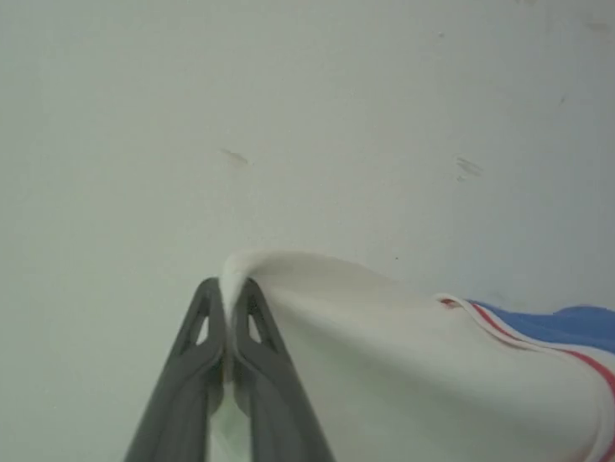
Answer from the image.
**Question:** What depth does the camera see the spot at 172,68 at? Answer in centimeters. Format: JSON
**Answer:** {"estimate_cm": 26.7}

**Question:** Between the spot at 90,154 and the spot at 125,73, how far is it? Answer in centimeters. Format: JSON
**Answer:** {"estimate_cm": 5.7}

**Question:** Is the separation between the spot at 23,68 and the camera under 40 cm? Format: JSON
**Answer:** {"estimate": true}

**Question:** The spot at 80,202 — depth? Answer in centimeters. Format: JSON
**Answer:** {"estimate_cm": 25.4}

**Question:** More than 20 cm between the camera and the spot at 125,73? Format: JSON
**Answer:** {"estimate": true}

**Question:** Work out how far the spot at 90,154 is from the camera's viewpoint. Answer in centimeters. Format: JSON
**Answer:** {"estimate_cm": 25.4}

